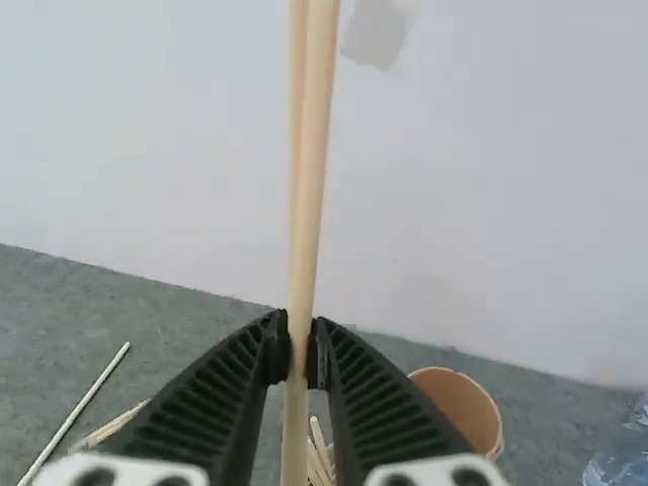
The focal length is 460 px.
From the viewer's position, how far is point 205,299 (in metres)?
0.644

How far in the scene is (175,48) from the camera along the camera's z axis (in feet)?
1.560

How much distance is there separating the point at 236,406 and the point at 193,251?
0.557 metres

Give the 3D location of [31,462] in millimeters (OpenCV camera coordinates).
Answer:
(-268, 207, 428)

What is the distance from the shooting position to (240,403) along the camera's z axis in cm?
9.4

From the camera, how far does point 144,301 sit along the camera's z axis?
0.625 m

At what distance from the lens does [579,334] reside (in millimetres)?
596

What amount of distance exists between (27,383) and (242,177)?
32.5cm

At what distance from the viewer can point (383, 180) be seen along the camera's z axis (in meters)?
0.520

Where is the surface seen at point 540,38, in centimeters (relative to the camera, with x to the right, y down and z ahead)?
(19.9, -18.1, 41.4)

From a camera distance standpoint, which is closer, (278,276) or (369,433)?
(369,433)

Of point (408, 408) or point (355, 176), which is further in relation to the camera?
point (355, 176)

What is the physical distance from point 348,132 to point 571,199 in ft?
0.823

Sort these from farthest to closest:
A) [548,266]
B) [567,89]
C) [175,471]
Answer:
[548,266]
[567,89]
[175,471]

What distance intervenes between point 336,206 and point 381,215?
5.4cm

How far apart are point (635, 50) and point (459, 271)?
28.7 cm

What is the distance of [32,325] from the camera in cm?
56.5

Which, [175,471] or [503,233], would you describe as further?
[503,233]

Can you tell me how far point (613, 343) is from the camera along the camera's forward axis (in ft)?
1.950

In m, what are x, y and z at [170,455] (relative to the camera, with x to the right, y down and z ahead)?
(-0.025, 0.037, 0.079)

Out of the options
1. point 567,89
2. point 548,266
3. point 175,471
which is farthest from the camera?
point 548,266

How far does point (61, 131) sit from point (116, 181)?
0.084 metres

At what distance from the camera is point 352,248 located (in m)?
0.580
